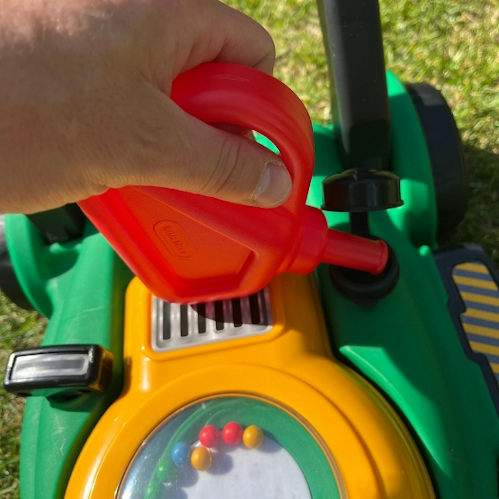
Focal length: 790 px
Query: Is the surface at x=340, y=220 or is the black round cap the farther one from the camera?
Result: The surface at x=340, y=220
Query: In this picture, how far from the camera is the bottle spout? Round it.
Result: 43 centimeters
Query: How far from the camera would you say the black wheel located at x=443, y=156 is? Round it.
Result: 49 centimeters
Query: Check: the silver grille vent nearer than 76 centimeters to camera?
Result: Yes
